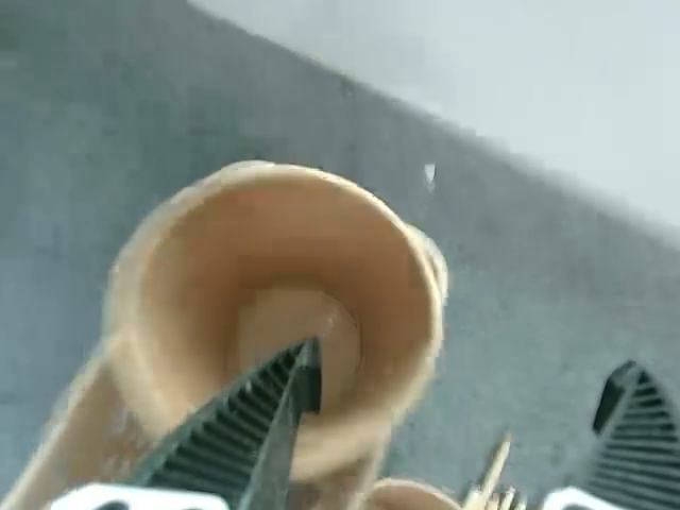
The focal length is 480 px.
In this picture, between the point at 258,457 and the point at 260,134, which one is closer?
the point at 258,457

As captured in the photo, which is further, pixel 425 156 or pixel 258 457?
pixel 425 156

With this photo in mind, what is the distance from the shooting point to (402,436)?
0.900 feet

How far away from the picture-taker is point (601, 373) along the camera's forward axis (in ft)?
0.986

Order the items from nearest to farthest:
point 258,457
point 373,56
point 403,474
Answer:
point 258,457, point 403,474, point 373,56

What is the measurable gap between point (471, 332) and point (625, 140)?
15.5 centimetres

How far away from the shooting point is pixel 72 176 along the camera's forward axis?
1.049 ft

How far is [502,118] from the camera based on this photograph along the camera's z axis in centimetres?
33.4

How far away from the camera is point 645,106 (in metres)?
0.278

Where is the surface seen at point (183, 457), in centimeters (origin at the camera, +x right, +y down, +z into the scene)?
(-2.9, 3.5, 8.3)

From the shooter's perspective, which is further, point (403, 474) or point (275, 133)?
point (275, 133)

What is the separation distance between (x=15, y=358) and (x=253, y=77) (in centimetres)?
24.3

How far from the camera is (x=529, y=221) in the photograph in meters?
0.337

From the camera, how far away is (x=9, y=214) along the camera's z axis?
30.5 centimetres

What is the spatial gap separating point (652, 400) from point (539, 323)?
22.1 cm

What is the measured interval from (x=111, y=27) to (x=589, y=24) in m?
0.335

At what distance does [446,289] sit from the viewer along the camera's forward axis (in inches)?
12.30

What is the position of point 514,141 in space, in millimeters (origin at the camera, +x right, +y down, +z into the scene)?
(116, -81, 345)

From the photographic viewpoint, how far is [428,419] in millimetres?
280

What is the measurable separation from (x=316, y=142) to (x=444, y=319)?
15.5 centimetres

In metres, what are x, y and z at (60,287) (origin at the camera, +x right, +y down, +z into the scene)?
(-0.177, 0.019, 0.290)

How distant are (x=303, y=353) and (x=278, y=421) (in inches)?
0.81

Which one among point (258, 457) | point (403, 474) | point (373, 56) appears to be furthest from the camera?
point (373, 56)
